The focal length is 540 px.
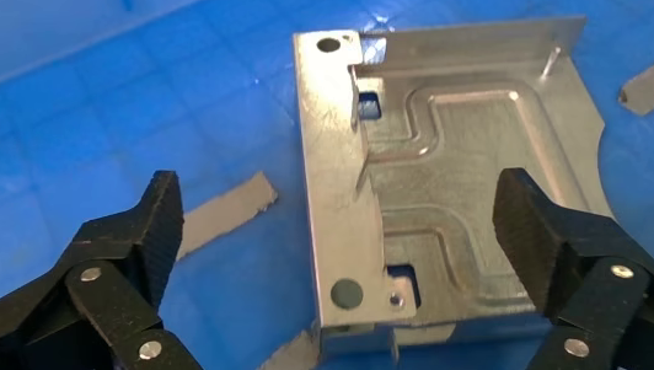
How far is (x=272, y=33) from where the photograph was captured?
35.7cm

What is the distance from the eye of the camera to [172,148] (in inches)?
11.79

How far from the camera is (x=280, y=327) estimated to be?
238 millimetres

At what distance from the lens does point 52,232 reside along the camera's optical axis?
0.269 meters

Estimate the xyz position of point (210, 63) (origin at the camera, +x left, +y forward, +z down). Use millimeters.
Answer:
(76, 341, -79)

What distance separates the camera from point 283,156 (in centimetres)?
29.4

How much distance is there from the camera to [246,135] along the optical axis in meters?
0.303

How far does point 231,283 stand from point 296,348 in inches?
1.71

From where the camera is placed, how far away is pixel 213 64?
341 millimetres

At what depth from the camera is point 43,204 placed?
0.916 ft

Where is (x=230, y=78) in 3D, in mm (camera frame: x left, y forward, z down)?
(61, 333, -68)

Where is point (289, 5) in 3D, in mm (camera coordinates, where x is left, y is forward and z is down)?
(27, 375, -128)

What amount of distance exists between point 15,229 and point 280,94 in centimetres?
16.4

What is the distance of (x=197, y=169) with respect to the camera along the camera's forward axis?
290mm
